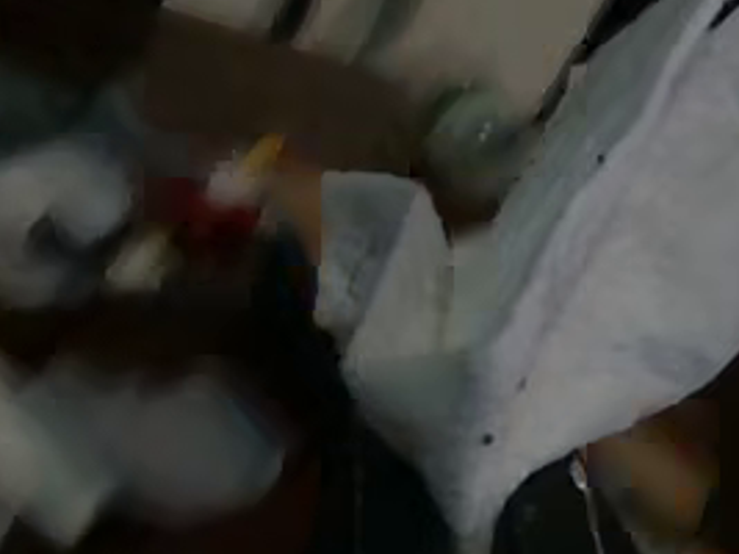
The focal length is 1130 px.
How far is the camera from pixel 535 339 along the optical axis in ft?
0.267

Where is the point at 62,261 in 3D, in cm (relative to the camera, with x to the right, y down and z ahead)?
(-11.0, -0.5, 39.9)

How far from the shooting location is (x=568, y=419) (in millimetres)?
83

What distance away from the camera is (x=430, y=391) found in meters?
0.082

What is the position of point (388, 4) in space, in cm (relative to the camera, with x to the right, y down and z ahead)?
(1.5, -22.4, 92.4)

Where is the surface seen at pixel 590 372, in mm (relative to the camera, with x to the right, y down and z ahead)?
(16, 7, 85)

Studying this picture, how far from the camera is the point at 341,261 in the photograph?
0.349 feet

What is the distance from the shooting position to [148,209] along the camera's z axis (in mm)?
465

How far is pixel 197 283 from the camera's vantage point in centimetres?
43.6

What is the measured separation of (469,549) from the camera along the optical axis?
0.258 ft

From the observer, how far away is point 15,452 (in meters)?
0.306

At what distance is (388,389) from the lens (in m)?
0.085
